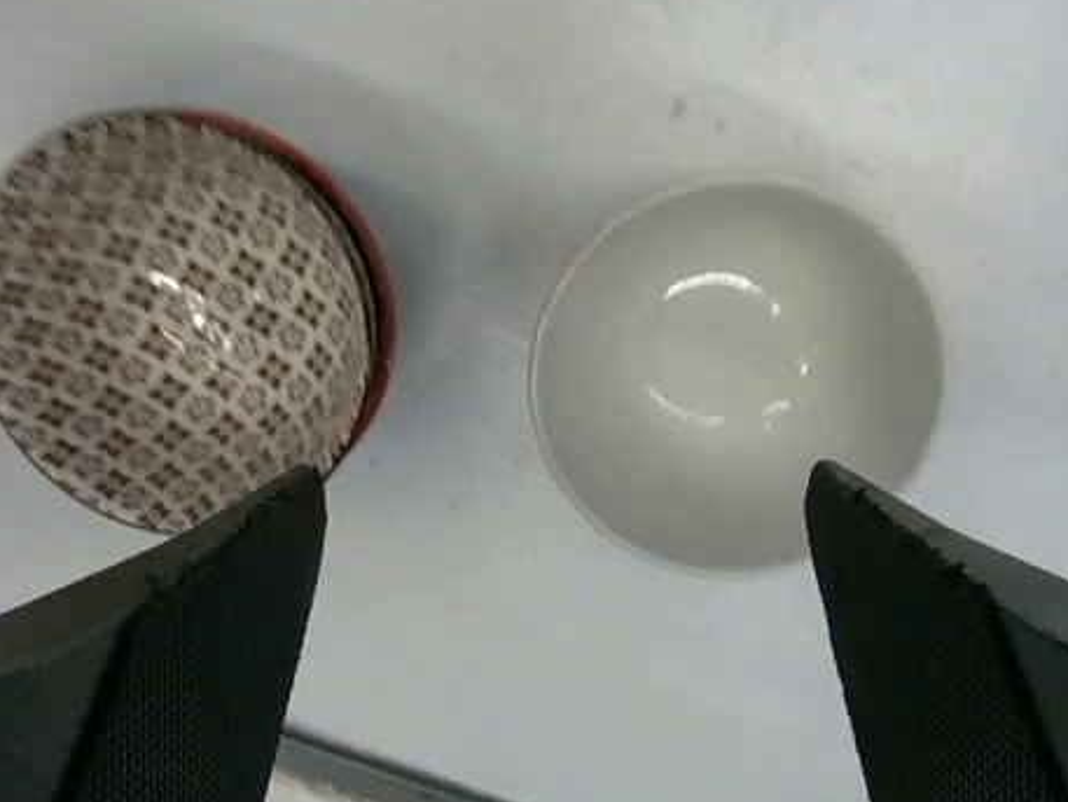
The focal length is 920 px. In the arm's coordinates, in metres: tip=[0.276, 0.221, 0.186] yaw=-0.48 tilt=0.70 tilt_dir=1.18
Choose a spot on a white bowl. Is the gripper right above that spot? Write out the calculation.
White bowl: pixel (739, 335)
Spot straight below the gripper: (609, 323)
Offset right in the picture ≈ 0.043 m
Offset up in the picture ≈ -0.003 m
Picture right, in the arm's axes = (cos(yaw), sin(yaw)) = (cos(-0.48), sin(-0.48)) = (0.887, -0.462)
Picture up, in the arm's axes = (-sin(yaw), cos(yaw)) = (0.462, 0.887)
Move = offset right × picture right + offset up × picture up = 0.043 × (0.887, -0.462) + (-0.003) × (0.462, 0.887) = (0.037, -0.023) m
New position = tip + move = (0.276, 0.221) + (0.037, -0.023) = (0.313, 0.198) m
Distance to move = √(0.037² + (-0.023)²) = 0.044 m
Lined up (within 0.02 m)? 0.044 ≥ 0.02, so no
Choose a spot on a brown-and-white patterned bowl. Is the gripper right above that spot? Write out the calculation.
Brown-and-white patterned bowl: pixel (178, 305)
Spot straight below the gripper: (609, 323)
Offset right in the picture ≈ -0.111 m
Offset up in the picture ≈ 0.014 m
Picture right, in the arm's axes = (cos(yaw), sin(yaw)) = (cos(-0.48), sin(-0.48)) = (0.887, -0.462)
Picture up, in the arm's axes = (-sin(yaw), cos(yaw)) = (0.462, 0.887)
Move = offset right × picture right + offset up × picture up = -0.111 × (0.887, -0.462) + 0.014 × (0.462, 0.887) = (-0.092, 0.064) m
New position = tip + move = (0.276, 0.221) + (-0.092, 0.064) = (0.184, 0.285) m
Distance to move = √((-0.092)² + 0.064²) = 0.112 m
Lined up (within 0.02 m)? 0.112 ≥ 0.02, so no
